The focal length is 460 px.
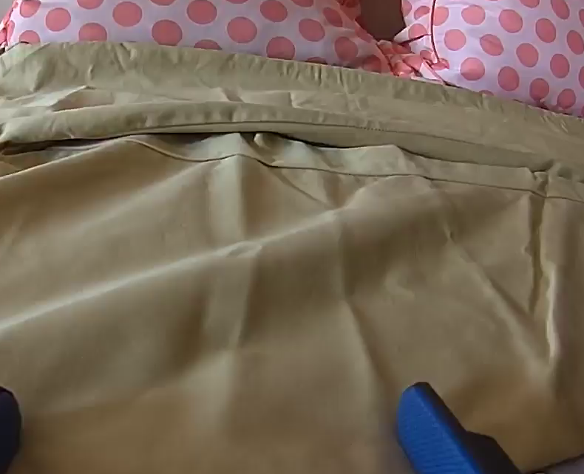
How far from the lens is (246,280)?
0.487ft

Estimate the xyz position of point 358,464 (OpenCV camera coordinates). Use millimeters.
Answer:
(18, 55, 101)

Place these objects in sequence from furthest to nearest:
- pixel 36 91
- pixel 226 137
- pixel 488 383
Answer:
pixel 36 91, pixel 226 137, pixel 488 383

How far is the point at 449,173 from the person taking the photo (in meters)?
0.262

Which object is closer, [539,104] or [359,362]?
[359,362]

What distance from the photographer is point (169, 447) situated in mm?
99

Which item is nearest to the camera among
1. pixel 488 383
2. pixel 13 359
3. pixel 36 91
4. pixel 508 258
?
pixel 13 359

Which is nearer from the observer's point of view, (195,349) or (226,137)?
(195,349)

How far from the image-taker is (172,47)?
38.8cm

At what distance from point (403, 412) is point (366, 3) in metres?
0.597

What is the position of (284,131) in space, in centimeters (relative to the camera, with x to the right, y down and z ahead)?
(-0.3, -6.4, 27.4)

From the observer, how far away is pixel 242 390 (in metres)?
0.118

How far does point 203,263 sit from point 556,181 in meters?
0.258

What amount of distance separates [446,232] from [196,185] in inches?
4.80

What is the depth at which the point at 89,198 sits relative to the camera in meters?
0.199

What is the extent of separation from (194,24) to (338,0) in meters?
0.216

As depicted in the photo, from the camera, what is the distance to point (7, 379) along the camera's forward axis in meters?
0.102

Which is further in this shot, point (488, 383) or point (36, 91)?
point (36, 91)

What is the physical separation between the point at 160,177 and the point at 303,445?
16.3cm

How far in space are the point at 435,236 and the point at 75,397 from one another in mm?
160

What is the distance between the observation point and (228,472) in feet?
0.312

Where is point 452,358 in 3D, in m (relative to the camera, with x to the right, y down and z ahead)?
(0.053, 0.038, 0.138)

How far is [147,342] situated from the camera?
0.124m
